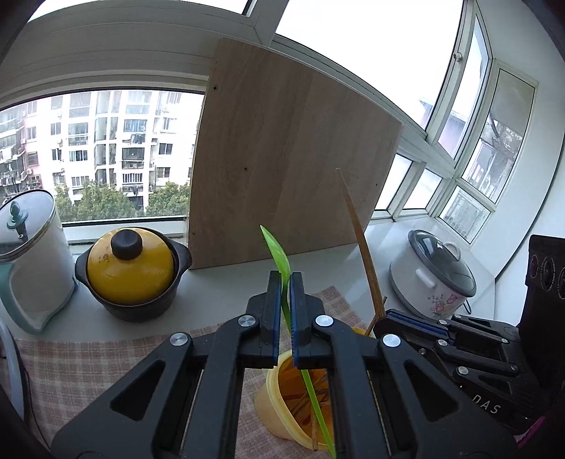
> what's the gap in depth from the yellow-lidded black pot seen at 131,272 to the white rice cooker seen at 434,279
171 millimeters
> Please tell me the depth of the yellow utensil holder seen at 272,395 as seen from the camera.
144 millimeters
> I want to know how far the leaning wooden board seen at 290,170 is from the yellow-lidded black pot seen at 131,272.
323 millimeters
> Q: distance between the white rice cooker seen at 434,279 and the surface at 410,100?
660 millimeters
